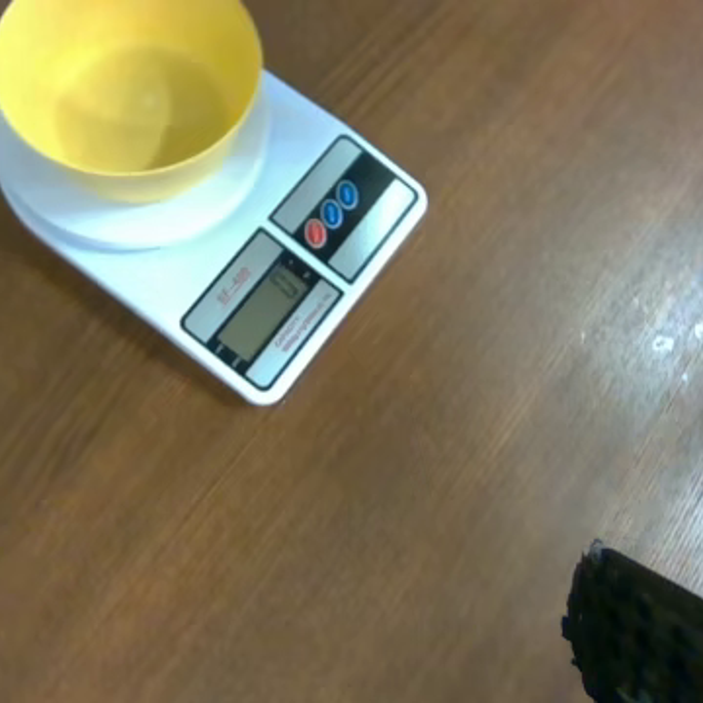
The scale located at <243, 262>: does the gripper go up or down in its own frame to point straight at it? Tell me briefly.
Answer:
It's down in the gripper's frame.
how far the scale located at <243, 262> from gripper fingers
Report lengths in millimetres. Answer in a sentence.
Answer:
Distance from the claw tips to the scale located at <243, 262> is estimated at 242 mm.
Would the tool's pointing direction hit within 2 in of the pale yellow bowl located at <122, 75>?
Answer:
nope
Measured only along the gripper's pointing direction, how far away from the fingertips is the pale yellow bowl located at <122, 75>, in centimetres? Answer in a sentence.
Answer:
Looking down the gripper's axis, the fingertips are behind the pale yellow bowl located at <122, 75> by 28.2 cm.
